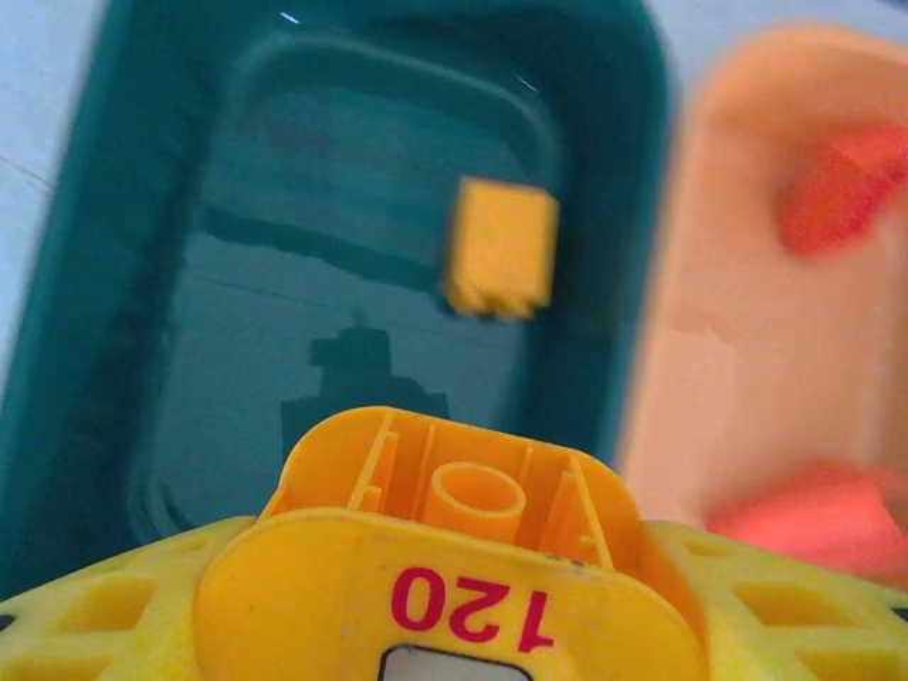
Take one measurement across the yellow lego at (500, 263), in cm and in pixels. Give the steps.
Real span ≈ 4.7 cm
Edge pixels: (495, 314), (509, 185)
Span in the image = √((509 − 495)² + (314 − 185)²) = 130 px
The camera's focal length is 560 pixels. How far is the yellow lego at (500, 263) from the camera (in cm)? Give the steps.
Depth = focal length × real span / span in the image = 560 × 4.7 / 130 = 20.2 cm
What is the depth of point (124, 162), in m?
0.161
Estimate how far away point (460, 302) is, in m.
0.205
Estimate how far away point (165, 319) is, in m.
0.199
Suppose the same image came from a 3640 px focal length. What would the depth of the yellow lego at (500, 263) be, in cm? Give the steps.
Depth = focal length × real span / span in the image = 3640 × 4.7 / 130 = 131.6 cm
